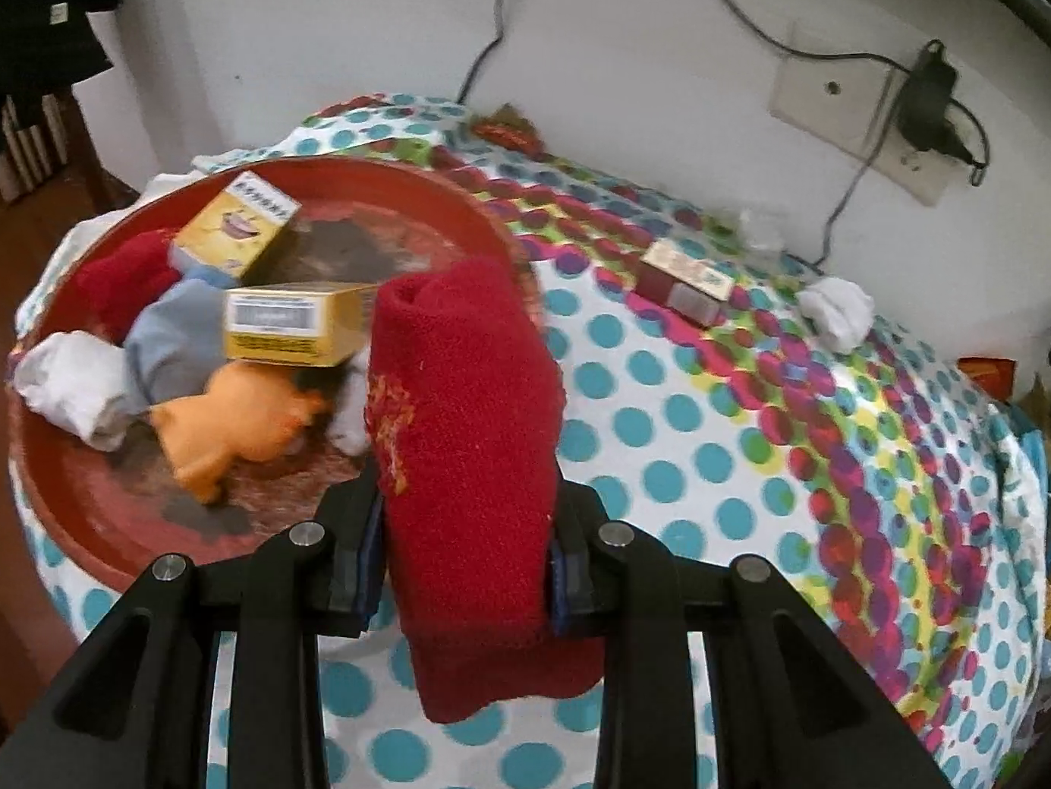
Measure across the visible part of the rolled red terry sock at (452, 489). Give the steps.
Actual size ≈ 3.3 cm
Opposite edges: (383, 501), (559, 473)
Size in the image = √((559 − 383)² + (501 − 473)²) = 178 px
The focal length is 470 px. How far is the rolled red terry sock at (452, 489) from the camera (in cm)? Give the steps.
Distance = focal length × actual size / size in the image = 470 × 3.3 / 178 = 8.7 cm
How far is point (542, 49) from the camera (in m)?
0.363
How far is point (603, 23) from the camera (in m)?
0.314
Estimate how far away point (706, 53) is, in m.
0.281
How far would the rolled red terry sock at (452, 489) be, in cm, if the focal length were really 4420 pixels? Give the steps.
Distance = focal length × actual size / size in the image = 4420 × 3.3 / 178 = 81.9 cm
